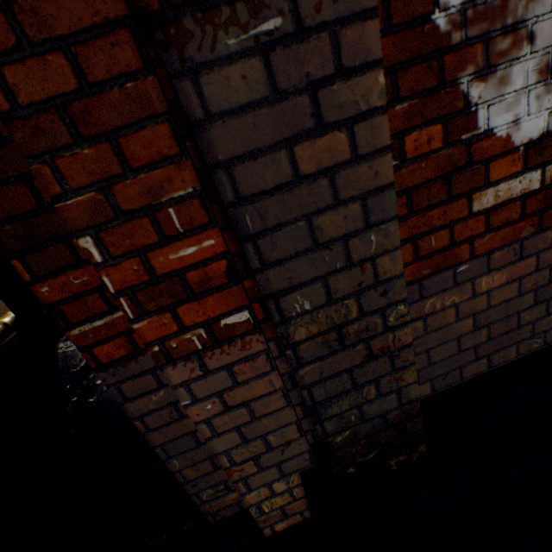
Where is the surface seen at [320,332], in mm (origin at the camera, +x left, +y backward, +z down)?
(-141, -873, 179)

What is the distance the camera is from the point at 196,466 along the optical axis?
51.2 inches

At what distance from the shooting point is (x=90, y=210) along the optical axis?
27.9 inches

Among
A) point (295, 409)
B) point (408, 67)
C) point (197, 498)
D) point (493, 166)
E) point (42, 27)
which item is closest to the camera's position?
point (42, 27)

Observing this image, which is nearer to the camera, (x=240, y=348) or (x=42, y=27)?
(x=42, y=27)

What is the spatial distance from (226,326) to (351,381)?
483 millimetres

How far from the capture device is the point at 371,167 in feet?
2.34

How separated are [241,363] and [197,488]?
0.88m

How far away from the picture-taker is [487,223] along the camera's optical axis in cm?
108

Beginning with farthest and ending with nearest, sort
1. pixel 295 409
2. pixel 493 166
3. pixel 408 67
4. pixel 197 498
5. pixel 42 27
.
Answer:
pixel 197 498, pixel 295 409, pixel 493 166, pixel 408 67, pixel 42 27

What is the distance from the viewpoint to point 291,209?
712mm

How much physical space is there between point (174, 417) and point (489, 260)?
4.86 ft

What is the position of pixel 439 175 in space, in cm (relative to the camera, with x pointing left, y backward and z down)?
(-58, -97, -35)

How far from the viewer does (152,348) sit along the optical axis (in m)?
0.88

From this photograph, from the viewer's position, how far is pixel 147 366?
1.07 m

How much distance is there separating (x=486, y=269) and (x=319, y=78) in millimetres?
1041

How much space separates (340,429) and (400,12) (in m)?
1.36

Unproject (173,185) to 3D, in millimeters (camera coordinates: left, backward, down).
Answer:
(270, -728, -238)

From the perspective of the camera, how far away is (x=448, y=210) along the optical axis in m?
1.03

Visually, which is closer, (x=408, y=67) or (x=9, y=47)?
(x=9, y=47)

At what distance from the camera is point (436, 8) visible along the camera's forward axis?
2.60 feet

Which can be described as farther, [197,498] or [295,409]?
[197,498]

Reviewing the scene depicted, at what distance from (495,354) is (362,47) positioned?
146 cm
